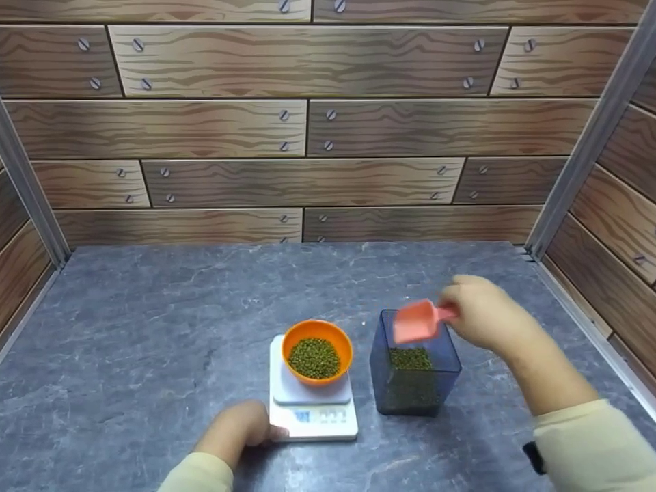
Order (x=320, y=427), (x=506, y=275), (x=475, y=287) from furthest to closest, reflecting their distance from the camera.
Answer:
(x=506, y=275) → (x=320, y=427) → (x=475, y=287)

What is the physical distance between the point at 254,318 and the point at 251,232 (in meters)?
0.25

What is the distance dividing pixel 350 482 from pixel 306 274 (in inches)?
16.50

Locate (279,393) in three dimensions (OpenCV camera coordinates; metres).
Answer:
(-0.078, 0.235, 0.593)

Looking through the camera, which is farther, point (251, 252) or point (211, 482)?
point (251, 252)

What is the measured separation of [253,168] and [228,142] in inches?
3.10

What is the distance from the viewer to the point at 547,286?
0.90m

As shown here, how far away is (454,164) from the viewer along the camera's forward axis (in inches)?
33.61

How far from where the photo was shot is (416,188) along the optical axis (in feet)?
2.89

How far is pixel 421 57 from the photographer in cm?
69.8

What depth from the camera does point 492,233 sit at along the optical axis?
1012mm

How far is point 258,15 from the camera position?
617 mm

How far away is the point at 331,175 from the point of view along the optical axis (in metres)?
0.83

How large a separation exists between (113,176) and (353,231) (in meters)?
0.57

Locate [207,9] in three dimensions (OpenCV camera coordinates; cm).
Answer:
(-20.4, -40.2, 60.3)

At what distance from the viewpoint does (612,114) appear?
798 mm

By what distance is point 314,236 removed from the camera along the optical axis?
3.055 ft

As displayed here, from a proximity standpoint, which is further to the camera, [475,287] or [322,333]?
[322,333]

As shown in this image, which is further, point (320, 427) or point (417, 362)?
point (417, 362)

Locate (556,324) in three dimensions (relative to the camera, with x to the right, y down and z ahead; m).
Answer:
(0.459, 0.158, 0.811)

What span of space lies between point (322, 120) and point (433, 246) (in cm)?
43.4

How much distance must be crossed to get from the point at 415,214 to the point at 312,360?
482mm

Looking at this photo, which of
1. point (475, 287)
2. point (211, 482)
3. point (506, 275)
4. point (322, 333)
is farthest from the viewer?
point (506, 275)
